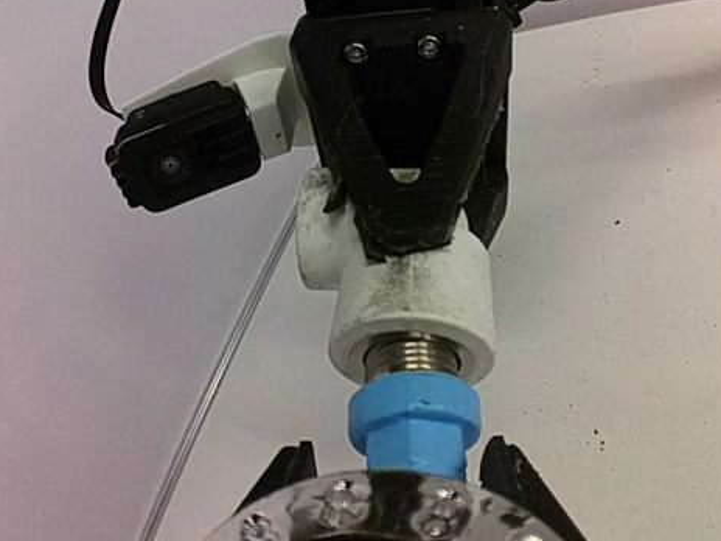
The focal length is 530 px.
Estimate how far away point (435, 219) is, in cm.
11.1
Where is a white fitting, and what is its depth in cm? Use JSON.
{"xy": [437, 294], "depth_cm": 10.6}
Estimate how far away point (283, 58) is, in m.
0.18
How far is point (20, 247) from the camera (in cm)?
47.3
